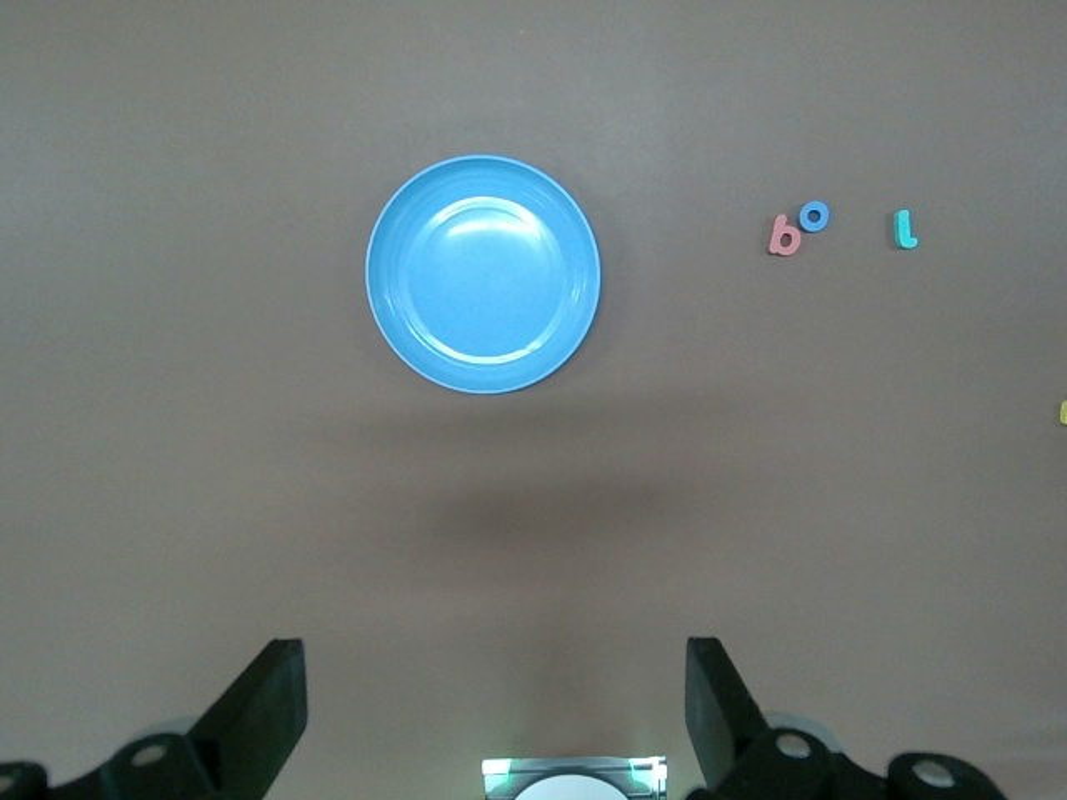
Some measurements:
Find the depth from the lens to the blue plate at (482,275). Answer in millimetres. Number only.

561

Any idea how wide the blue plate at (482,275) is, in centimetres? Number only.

19.9

